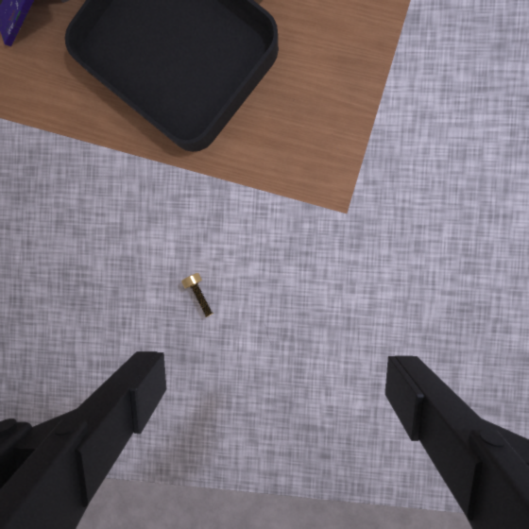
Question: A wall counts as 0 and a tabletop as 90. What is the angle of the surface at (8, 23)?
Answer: 59°.

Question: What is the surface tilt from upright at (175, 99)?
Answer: 90°.

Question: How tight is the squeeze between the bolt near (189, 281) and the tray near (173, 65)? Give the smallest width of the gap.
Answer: 0.123 meters.

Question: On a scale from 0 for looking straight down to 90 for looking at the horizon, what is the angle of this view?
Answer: 4°.

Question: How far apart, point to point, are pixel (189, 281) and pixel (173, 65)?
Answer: 0.217 meters.

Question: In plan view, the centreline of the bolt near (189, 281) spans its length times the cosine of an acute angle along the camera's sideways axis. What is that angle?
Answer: 63°.

